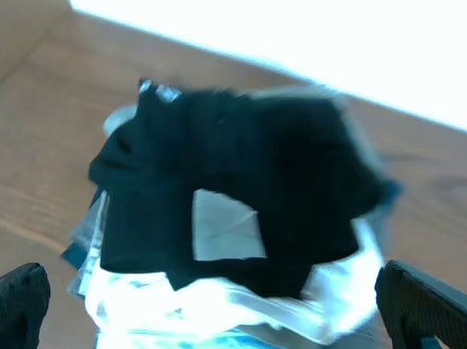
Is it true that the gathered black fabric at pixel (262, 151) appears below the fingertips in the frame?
no
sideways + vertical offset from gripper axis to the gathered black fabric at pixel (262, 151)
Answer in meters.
0.042 right and 0.055 down
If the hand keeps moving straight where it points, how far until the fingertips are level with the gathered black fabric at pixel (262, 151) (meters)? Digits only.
0.202
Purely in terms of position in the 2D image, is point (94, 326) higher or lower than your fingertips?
lower
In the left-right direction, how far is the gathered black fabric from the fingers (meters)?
0.042 right
